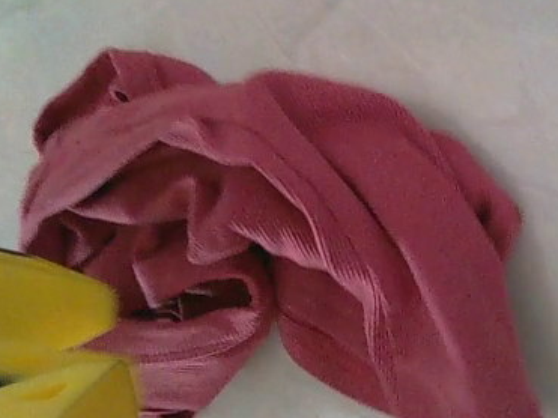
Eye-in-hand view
1. Straight-line distance, the point at (80, 11) to the point at (457, 310), in mm?
318mm
2. Distance from camera: which is greater, the point at (227, 5) or the point at (191, 206)?
the point at (227, 5)
3. Please identify which of the point at (457, 310) and the point at (80, 11) is nearest the camera.
the point at (457, 310)
4. At what distance from the camera does the point at (69, 304) appear, in mm?
215mm
